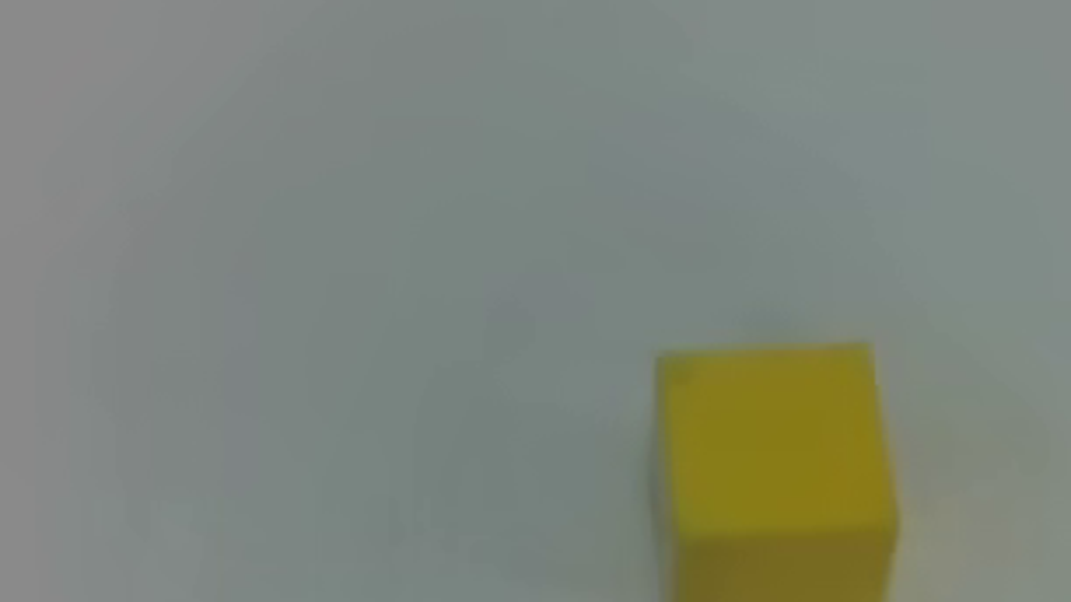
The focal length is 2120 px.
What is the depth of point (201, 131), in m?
0.447
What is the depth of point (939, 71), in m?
0.473
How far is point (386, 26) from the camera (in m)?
0.469
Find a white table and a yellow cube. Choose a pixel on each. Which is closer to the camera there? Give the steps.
White table: pixel (113, 127), depth ≈ 44.6 cm
Yellow cube: pixel (775, 495), depth ≈ 36.2 cm
Compare the depths: 36.2 < 44.6
Closer to the camera: yellow cube
